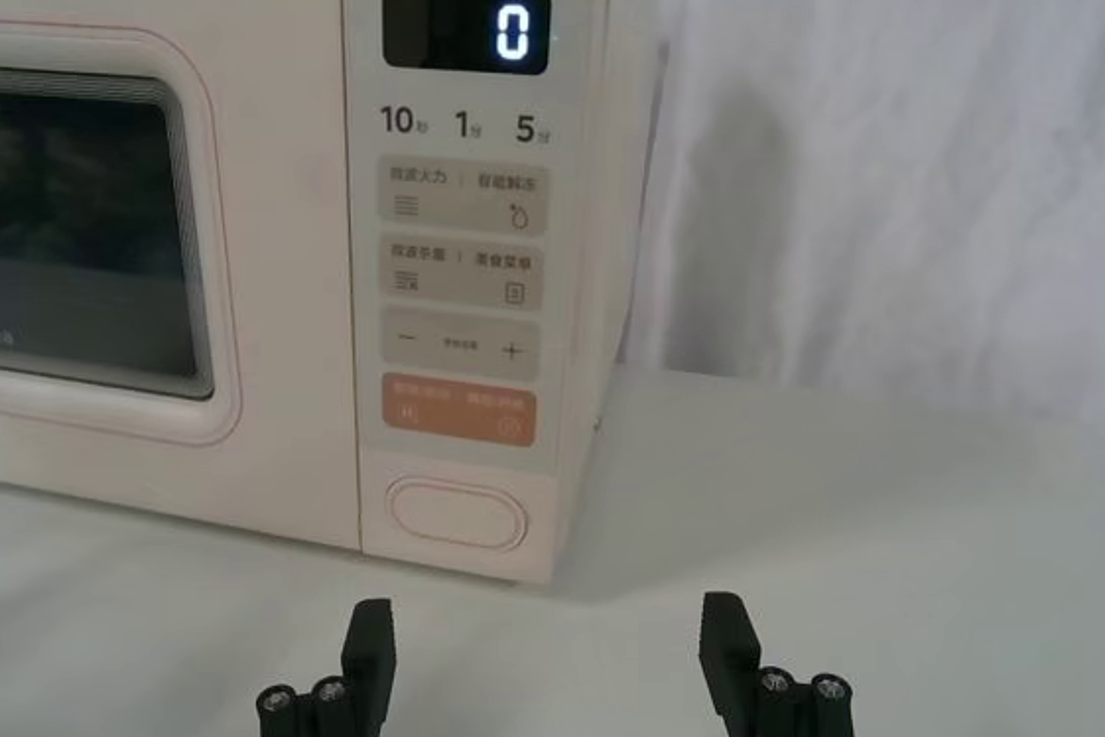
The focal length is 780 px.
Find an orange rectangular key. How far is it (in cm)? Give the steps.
Pixel: (457, 408)
Endpoints: (382, 399), (534, 419)
Span in pixels = sqrt((534 - 382)^2 + (419 - 399)^2) = 153 px
True span ≈ 5.8 cm
Depth = focal length * true span / span in pixels = 780 * 5.8 / 153 = 29.6 cm
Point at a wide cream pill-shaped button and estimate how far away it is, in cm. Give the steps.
Pixel: (457, 511)
Endpoints: (387, 504), (525, 523)
Span in pixels = sqrt((525 - 387)^2 + (523 - 504)^2) = 139 px
True span ≈ 5.6 cm
Depth = focal length * true span / span in pixels = 780 * 5.6 / 139 = 31.4 cm
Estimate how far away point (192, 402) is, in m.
0.319
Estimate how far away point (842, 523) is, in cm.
38.6
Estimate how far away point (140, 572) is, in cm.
32.5
